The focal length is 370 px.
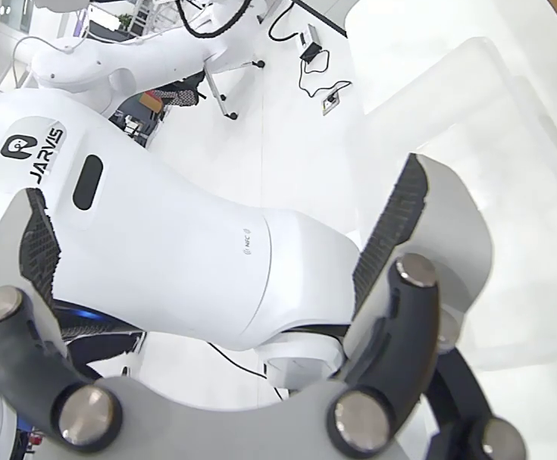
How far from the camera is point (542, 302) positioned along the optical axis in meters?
0.366

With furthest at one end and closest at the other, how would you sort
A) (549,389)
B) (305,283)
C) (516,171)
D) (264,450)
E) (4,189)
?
(305,283), (516,171), (549,389), (4,189), (264,450)

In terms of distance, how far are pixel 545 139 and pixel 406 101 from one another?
5.94 inches

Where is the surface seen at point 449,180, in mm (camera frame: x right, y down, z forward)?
(42, -12, 96)

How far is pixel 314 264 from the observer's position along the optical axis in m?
0.534

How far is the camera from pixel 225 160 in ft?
9.802

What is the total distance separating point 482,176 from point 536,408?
9.09 inches

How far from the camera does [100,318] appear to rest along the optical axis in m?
0.403

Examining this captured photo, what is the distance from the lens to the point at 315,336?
0.556 metres

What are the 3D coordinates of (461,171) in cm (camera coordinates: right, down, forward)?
(21.8, -7.0, 46.0)

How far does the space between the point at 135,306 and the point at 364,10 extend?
69.4 centimetres

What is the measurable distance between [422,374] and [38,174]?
0.379m

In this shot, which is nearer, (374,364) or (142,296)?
(374,364)

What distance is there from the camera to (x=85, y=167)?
365mm

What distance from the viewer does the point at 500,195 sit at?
1.372 ft

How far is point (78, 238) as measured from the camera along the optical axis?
355 mm

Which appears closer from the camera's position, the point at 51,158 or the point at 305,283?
the point at 51,158

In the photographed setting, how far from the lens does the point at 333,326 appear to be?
562mm

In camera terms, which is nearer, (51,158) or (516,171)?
(51,158)

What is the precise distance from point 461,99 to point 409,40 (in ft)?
0.574

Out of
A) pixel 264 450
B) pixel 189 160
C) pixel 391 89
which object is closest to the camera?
pixel 264 450

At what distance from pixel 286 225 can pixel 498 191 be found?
0.269 m

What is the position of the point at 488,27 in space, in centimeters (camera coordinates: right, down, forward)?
(27.9, -26.6, 47.2)
